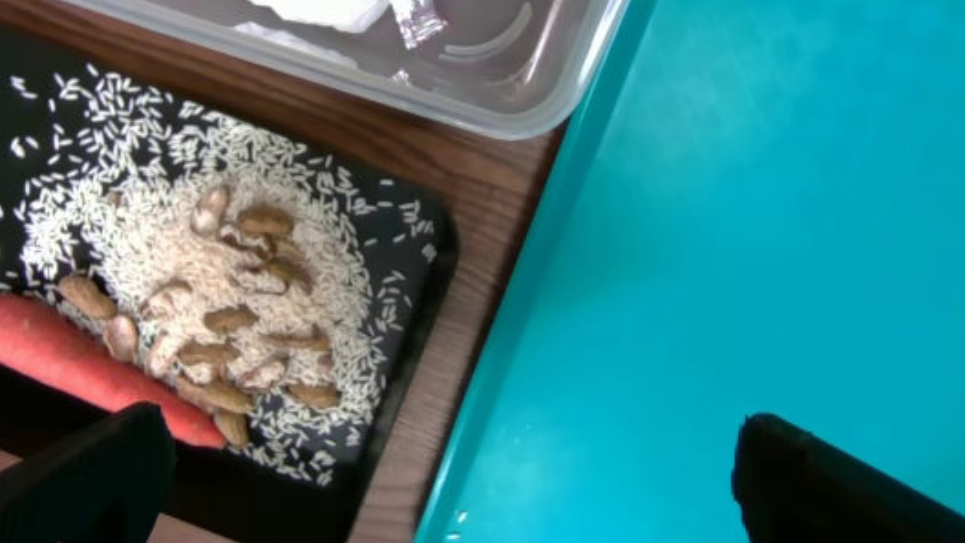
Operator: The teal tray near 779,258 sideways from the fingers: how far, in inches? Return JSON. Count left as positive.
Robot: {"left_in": -6}
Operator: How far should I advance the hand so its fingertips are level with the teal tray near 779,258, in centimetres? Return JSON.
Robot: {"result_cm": 16}
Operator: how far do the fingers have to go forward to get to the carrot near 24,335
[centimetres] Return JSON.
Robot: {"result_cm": 16}
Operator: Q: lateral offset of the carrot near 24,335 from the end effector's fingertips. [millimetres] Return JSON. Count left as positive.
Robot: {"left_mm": 204}
